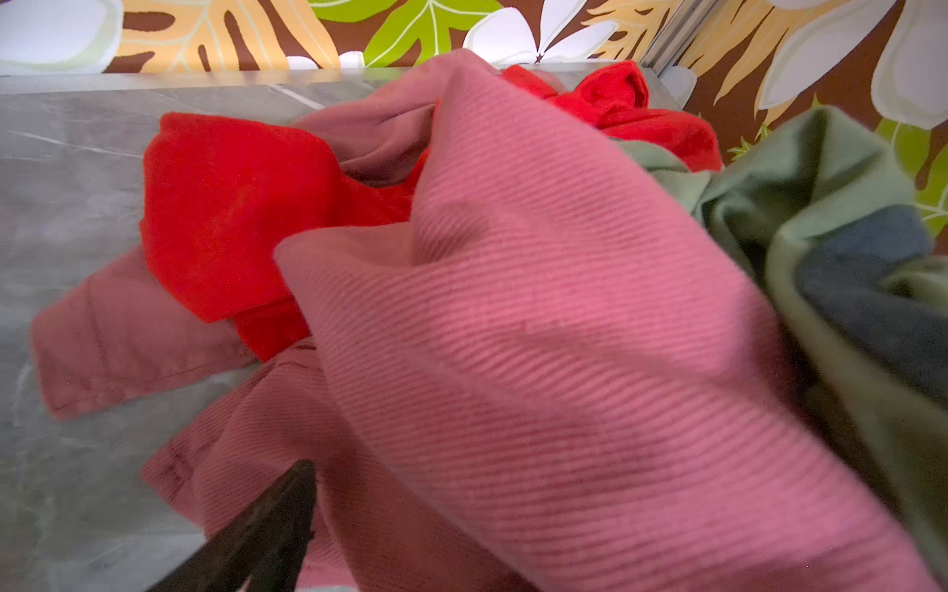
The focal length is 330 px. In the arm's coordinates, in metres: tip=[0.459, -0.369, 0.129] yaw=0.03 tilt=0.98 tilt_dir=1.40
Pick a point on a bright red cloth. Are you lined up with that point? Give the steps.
Bright red cloth: at (220, 215)
Where the gripper would land if it went straight down: (412, 483)
Offset right in the image ≈ -0.110 m
Offset up in the image ≈ 0.108 m
Image right, in the arm's axes = (cos(yaw), sin(yaw)) = (cos(0.03), sin(0.03)) = (1.000, 0.030)
Image up, in the arm's axes = (-sin(yaw), cos(yaw)) = (-0.030, 1.000)
Move = offset right * image right + offset up * image up = -0.110 * (1.000, 0.030) + 0.108 * (-0.030, 1.000) = (-0.113, 0.105) m
Target = tip + move = (0.459, -0.369) + (-0.113, 0.105) = (0.346, -0.264) m
Distance to move = sqrt((-0.113)^2 + 0.105^2) = 0.154 m
Lined up (within 0.02 m)? 0.154 >= 0.02, so no
